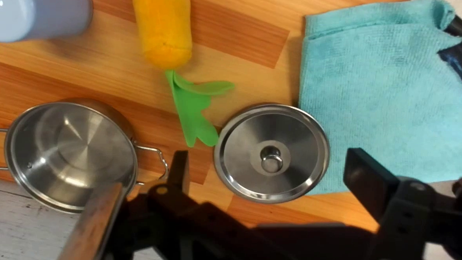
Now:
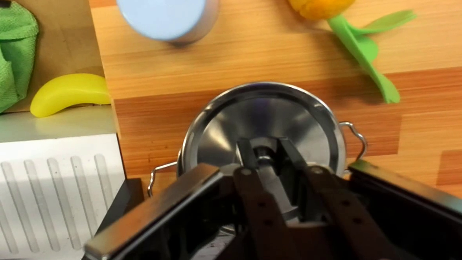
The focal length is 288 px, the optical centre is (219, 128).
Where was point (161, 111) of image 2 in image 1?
[18, 81]
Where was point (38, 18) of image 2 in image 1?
out of view
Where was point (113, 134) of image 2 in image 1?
out of view
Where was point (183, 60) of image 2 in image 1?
[48, 48]
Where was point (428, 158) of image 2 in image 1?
[224, 195]
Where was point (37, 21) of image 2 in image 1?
out of view
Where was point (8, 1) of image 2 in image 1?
out of view
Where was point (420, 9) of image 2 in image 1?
[243, 88]
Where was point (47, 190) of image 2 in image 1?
out of view
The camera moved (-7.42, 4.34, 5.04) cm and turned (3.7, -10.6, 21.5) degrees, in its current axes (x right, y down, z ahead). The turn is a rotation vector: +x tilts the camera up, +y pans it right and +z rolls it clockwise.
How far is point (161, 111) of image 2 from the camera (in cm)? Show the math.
Same point in image 1: (18, 81)
Lens distortion: small
With the camera's turn undone = (18, 81) rotated by (-3.7, 10.6, -21.5) degrees = (88, 163)
Disparity in x = 88 - 161 = -73 px
Pixels from centre = 88 - 219 = -131 px
Depth = (focal length * move right - pixels from centre * move ahead) / disparity = (288 * (-7.42) - (-131) * 5.04) / (-73) = (-2136.96 - (-660.24)) / (-73) = -1476.72 / (-73) = 20.2 cm
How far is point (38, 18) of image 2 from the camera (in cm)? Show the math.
Same point in image 1: out of view, so can't triangulate
Estimated depth ~ 27.1 cm
